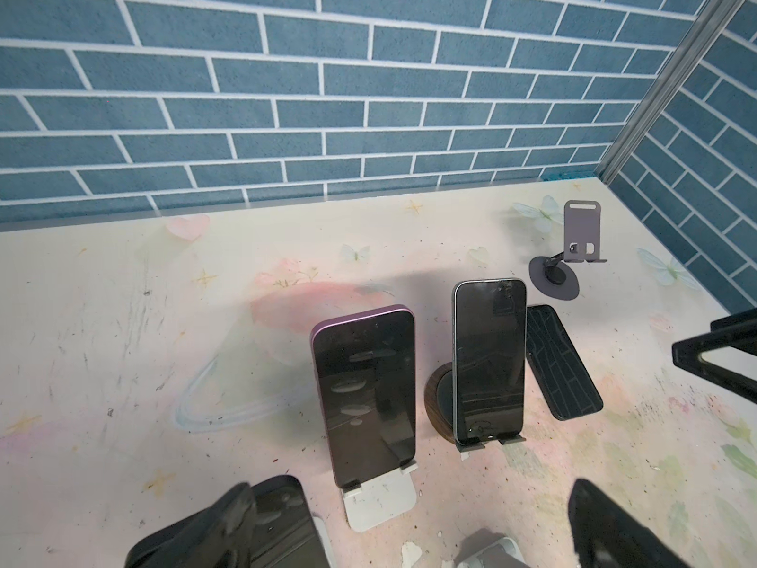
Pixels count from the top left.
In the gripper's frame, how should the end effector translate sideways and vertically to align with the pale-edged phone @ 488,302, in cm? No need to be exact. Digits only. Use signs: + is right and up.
7, -4

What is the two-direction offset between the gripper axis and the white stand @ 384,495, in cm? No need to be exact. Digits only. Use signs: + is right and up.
-2, -20

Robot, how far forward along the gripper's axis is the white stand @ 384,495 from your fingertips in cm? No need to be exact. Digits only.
13

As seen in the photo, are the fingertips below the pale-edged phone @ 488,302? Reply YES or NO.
YES

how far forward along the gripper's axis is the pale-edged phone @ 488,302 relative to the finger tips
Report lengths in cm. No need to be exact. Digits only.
19

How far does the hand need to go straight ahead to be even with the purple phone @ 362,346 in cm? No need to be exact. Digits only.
11

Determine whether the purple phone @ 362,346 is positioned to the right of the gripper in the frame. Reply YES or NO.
NO

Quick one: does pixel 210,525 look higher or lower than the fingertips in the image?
lower

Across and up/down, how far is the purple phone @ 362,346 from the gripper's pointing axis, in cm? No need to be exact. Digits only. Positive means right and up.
-3, -3

